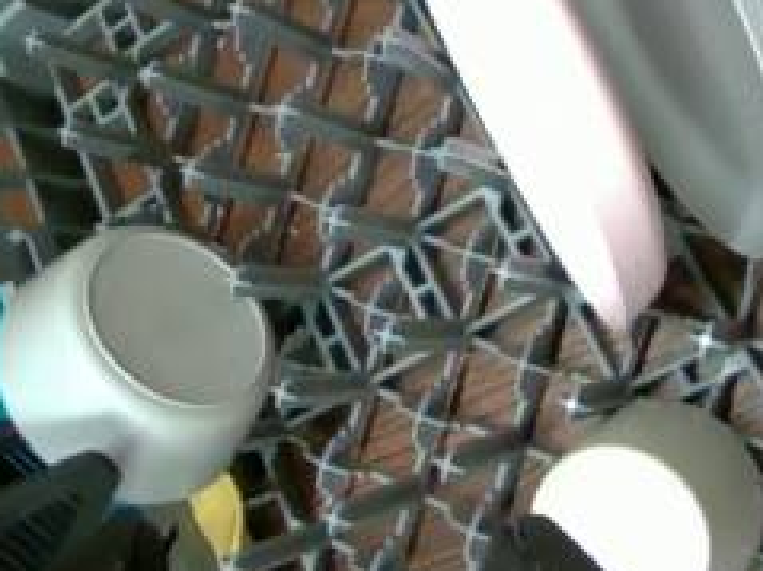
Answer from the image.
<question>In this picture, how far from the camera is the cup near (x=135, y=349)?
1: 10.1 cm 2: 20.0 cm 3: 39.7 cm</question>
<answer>3</answer>
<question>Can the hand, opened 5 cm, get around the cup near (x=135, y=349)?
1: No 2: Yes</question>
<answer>1</answer>
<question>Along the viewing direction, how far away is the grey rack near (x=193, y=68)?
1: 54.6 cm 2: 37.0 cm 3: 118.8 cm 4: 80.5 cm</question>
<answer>1</answer>
